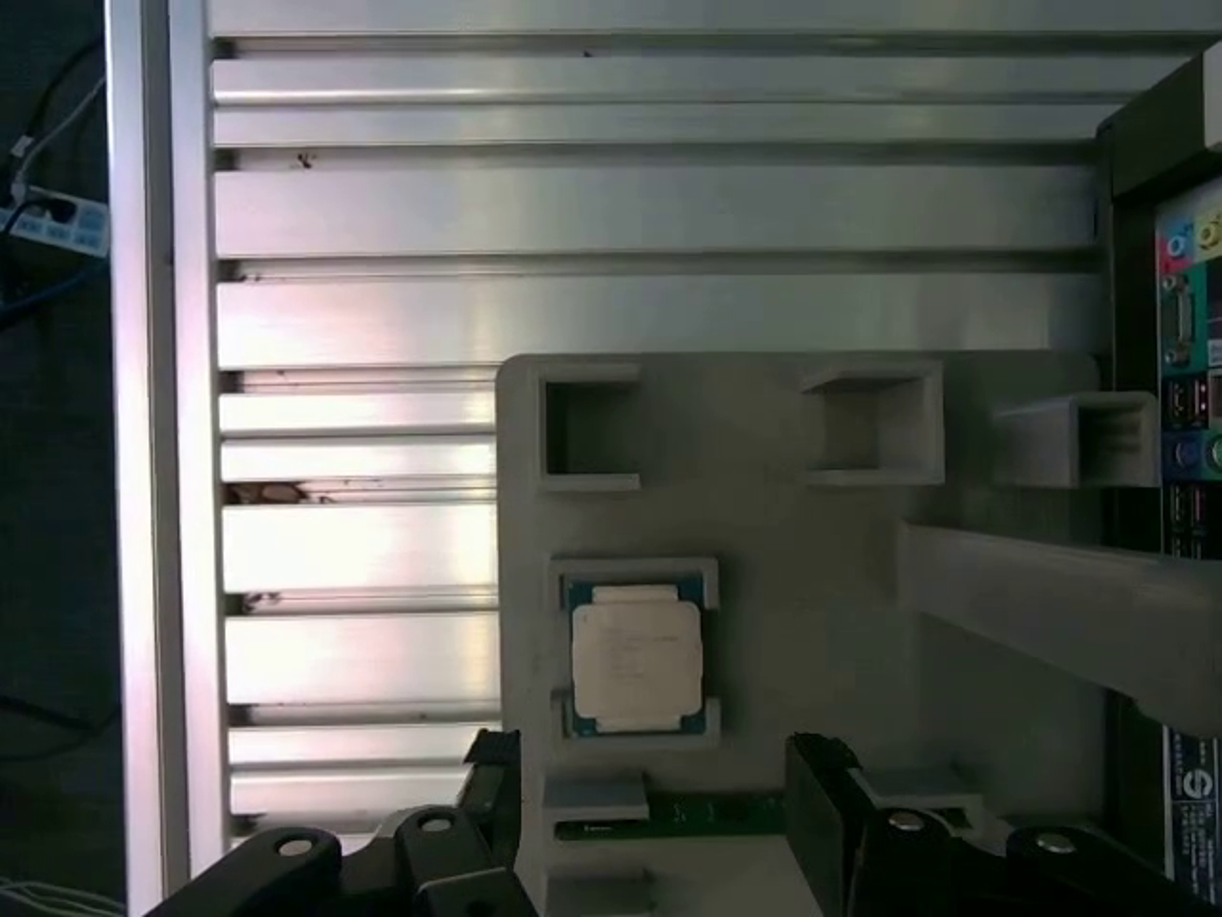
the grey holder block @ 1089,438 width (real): 2.8 centimeters
